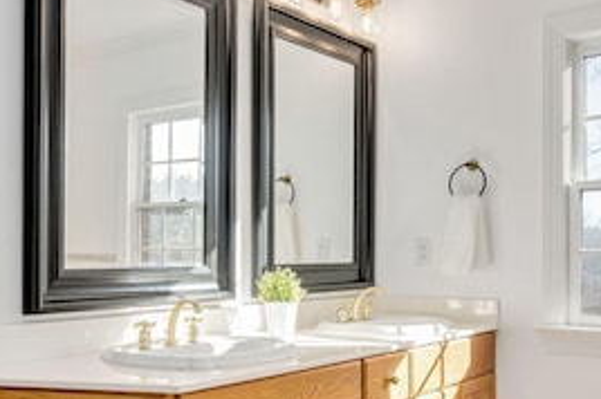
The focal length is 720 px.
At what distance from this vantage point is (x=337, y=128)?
323 cm

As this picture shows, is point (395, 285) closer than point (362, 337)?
No

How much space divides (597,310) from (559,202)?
459 mm

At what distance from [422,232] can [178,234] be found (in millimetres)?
1312

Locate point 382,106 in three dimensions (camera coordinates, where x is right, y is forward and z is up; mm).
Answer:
(373, 3464, 424)

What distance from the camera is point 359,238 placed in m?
3.32

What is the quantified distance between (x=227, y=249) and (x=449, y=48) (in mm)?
1439

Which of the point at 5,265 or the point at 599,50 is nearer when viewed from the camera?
the point at 5,265

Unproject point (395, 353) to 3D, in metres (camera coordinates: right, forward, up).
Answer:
(0.31, 2.41, -0.52)

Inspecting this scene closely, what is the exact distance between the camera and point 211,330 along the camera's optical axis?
2.52 meters

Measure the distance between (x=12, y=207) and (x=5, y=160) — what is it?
130mm

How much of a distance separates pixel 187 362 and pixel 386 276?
1.72 metres

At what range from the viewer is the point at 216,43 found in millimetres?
2595

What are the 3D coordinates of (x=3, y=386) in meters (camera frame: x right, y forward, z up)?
(-0.72, 1.67, -0.45)

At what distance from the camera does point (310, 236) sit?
304cm

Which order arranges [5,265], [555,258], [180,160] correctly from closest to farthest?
[5,265], [180,160], [555,258]

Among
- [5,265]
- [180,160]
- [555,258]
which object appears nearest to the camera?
[5,265]

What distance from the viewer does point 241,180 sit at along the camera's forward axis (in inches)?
107

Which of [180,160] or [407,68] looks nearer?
[180,160]

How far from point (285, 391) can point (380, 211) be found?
1.60 metres

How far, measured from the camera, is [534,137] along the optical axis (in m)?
3.07

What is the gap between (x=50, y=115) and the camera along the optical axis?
2.02 meters

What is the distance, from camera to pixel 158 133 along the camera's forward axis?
238cm
